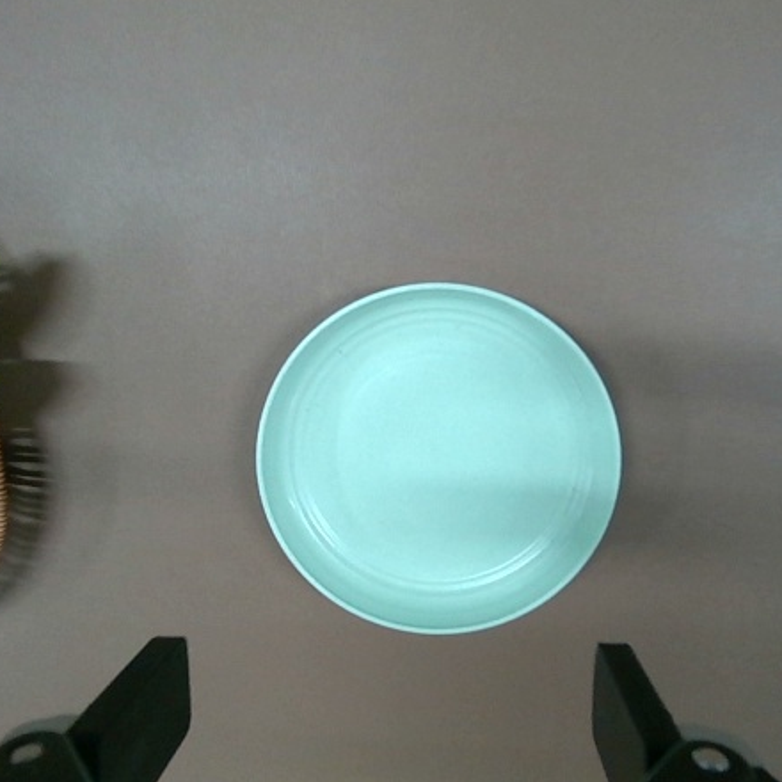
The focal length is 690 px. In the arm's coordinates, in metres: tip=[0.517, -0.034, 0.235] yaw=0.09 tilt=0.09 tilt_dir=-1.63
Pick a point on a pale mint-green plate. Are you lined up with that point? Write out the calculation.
Pale mint-green plate: pixel (439, 439)
Spot straight below the gripper: (423, 457)
Offset right in the image ≈ 0.010 m
Offset up in the image ≈ 0.010 m
Image right, in the arm's axes = (cos(yaw), sin(yaw)) = (cos(0.09), sin(0.09)) = (0.996, 0.090)
Image up, in the arm's axes = (-sin(yaw), cos(yaw)) = (-0.090, 0.996)
Move = offset right × image right + offset up × image up = 0.010 × (0.996, 0.090) + 0.010 × (-0.090, 0.996) = (0.009, 0.011) m
New position = tip + move = (0.517, -0.034) + (0.009, 0.011) = (0.526, -0.023) m
Distance to move = √(0.009² + 0.011²) = 0.014 m
Lined up (within 0.02 m)? 0.014 < 0.02, so yes
